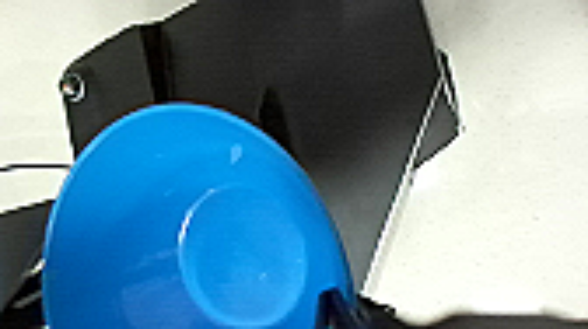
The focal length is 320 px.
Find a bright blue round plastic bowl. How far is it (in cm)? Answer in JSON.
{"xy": [194, 246], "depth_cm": 18.0}
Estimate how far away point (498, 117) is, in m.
0.608
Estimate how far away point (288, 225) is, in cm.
16.2
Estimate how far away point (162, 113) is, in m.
0.139
